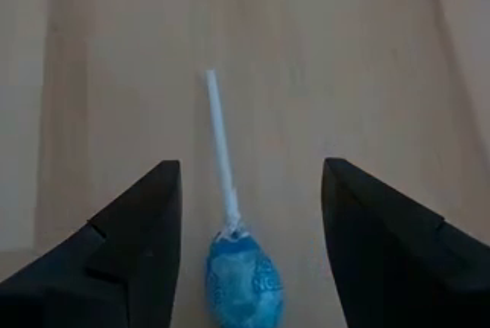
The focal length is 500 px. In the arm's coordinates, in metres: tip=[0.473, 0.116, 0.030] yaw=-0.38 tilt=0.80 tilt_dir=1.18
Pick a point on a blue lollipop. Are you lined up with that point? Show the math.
Blue lollipop: at (244, 284)
Going straight down, the gripper lands at: (227, 211)
Error right in the image: about 0.002 m
Error up in the image: about -0.021 m
Image right, in the arm's axes = (cos(yaw), sin(yaw)) = (cos(-0.38), sin(-0.38)) = (0.929, -0.371)
Image up, in the arm's axes = (-sin(yaw), cos(yaw)) = (0.371, 0.929)
Move = error right * image right + error up * image up = 0.002 * (0.929, -0.371) + (-0.021) * (0.371, 0.929) = (-0.006, -0.020) m
Target = tip + move = (0.473, 0.116) + (-0.006, -0.020) = (0.467, 0.096) m
Length of the move = sqrt((-0.006)^2 + (-0.020)^2) = 0.021 m
Lined up (within 0.02 m)? 0.021 >= 0.02, so no
